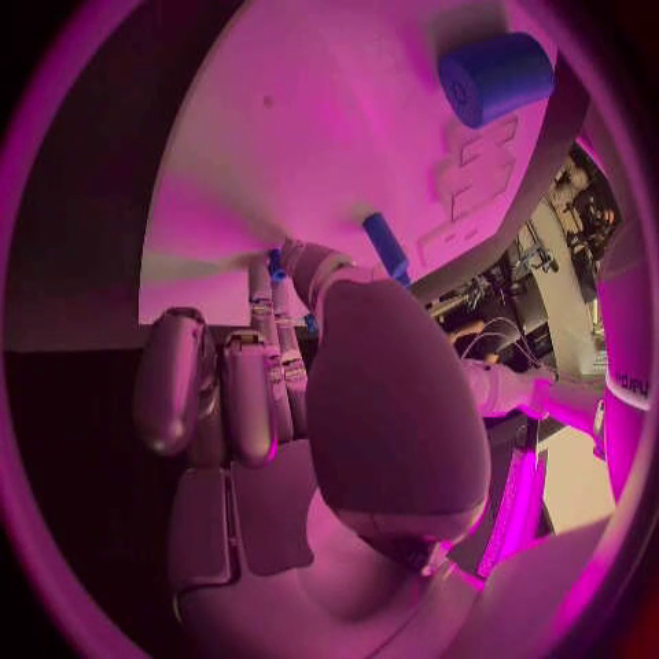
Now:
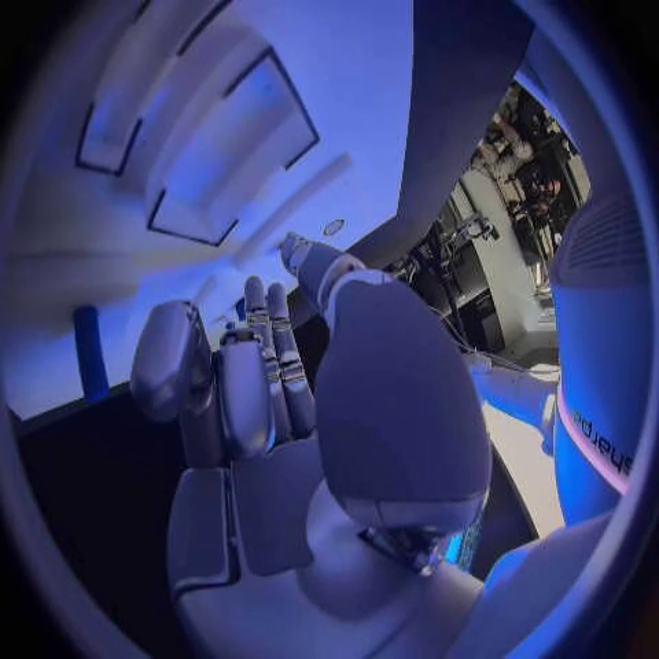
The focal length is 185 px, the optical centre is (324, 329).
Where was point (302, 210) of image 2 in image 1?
[467, 218]
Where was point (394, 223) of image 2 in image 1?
[487, 243]
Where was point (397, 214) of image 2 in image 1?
[494, 235]
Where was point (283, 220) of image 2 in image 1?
[458, 221]
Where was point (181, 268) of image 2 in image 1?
[406, 228]
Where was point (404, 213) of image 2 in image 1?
[496, 235]
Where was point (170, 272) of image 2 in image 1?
[401, 227]
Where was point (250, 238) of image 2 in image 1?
[438, 226]
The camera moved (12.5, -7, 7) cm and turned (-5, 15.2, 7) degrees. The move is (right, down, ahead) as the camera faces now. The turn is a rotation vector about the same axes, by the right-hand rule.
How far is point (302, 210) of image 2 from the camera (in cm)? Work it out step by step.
Match in image 1: (467, 218)
Lens distortion: too large to triangulate
Depth ≈ 12.5 cm
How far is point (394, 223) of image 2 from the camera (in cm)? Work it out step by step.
Match in image 1: (487, 243)
Lens distortion: too large to triangulate
Depth ≈ 27.8 cm
